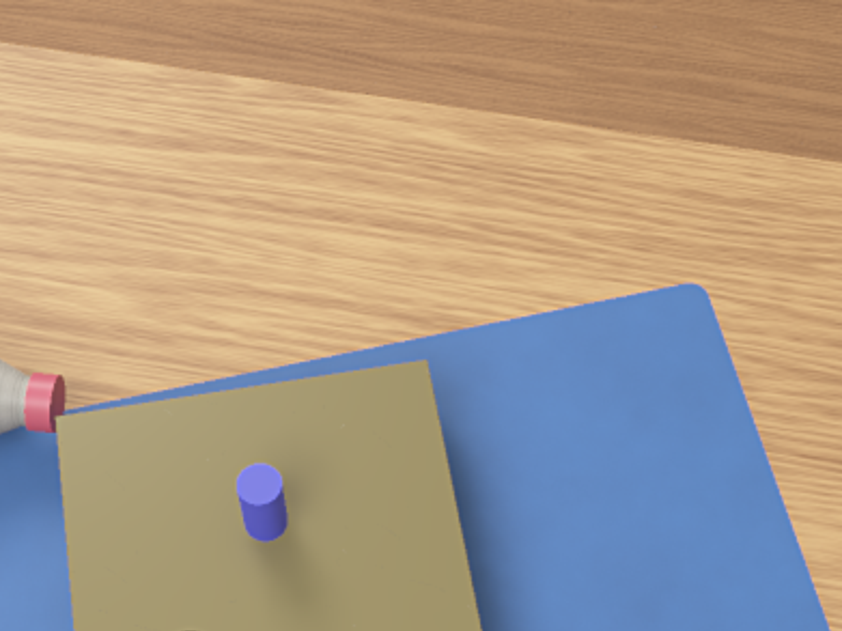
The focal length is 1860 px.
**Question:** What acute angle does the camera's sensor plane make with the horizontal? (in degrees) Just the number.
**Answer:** 31

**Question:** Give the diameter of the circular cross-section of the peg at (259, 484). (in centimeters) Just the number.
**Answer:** 2.1

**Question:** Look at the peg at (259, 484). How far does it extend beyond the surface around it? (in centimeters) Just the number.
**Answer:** 4.1

